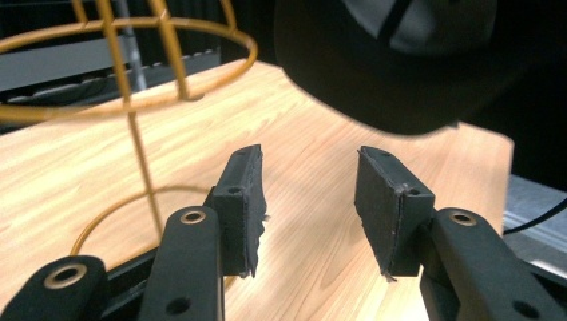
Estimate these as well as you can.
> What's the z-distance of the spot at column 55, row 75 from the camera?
144.3cm
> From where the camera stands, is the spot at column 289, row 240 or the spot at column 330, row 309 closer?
the spot at column 330, row 309
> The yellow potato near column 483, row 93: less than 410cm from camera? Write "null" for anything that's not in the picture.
null
